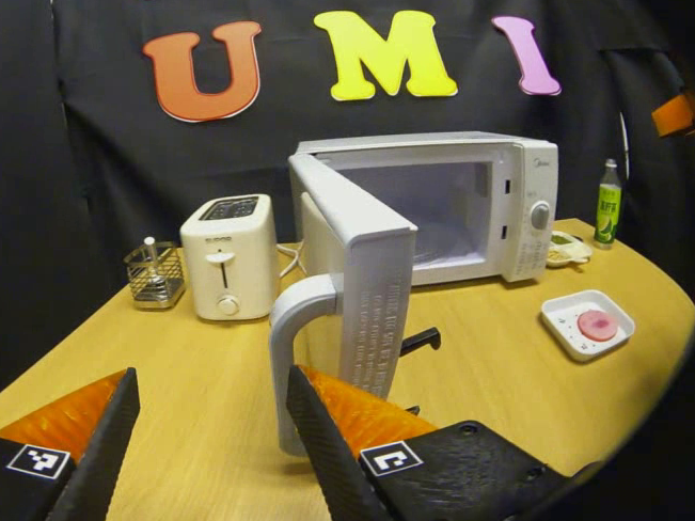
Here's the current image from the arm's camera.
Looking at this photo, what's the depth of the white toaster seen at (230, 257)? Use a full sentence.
Seen from the camera, the white toaster seen at (230, 257) lies at a depth of 43.2 centimetres.
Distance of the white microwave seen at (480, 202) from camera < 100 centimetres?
yes
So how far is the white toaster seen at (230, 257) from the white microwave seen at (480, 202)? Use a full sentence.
The real-world distance between the white toaster seen at (230, 257) and the white microwave seen at (480, 202) is approximately 42.2 centimetres.
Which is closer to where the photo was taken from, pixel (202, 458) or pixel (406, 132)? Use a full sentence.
Looking at pixel (202, 458) and pixel (406, 132), the camera sits closer to pixel (202, 458).
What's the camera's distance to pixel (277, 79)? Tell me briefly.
The depth of pixel (277, 79) is 74.2 centimetres.
